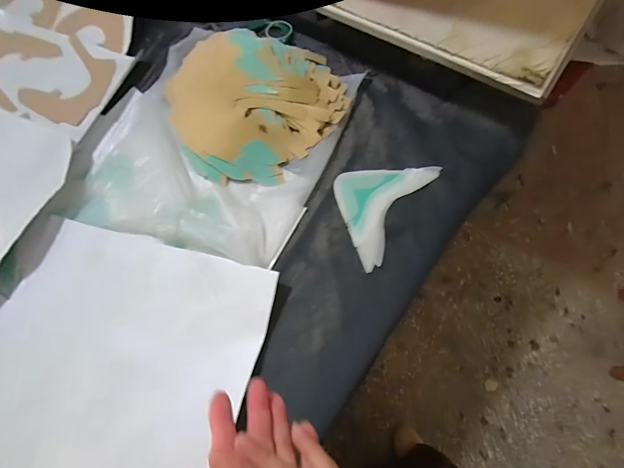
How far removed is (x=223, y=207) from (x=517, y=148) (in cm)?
50.9

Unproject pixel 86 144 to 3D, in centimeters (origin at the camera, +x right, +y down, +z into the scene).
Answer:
(-37.5, -14.9, 57.3)

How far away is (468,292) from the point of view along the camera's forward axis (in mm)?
1228

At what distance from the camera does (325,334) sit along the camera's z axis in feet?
1.536

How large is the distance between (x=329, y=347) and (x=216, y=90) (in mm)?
427

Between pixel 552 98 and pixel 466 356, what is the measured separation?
1028mm

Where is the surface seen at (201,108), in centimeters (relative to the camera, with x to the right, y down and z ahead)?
(-17.6, -19.9, 54.8)

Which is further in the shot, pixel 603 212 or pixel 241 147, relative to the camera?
pixel 603 212

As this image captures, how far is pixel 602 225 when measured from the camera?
132.9 centimetres

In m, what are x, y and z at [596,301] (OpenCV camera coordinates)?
(1.017, 0.242, 1.233)

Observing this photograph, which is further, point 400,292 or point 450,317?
point 450,317

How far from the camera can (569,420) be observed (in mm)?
1075

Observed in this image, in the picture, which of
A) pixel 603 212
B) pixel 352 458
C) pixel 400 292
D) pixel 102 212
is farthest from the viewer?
pixel 603 212

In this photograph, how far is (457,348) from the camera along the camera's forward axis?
1.169 metres

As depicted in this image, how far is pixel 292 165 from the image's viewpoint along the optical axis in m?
0.565

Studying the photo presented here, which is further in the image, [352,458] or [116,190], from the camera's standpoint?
[352,458]

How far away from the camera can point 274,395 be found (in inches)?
11.93

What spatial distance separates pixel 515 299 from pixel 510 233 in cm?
24.7

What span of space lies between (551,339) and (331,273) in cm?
106.0

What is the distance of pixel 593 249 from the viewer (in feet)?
4.263

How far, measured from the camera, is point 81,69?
2.143ft

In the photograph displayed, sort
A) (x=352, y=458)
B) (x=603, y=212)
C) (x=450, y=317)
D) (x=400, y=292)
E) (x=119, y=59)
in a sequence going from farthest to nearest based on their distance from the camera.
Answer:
1. (x=603, y=212)
2. (x=450, y=317)
3. (x=352, y=458)
4. (x=119, y=59)
5. (x=400, y=292)

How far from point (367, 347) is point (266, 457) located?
23.6 cm
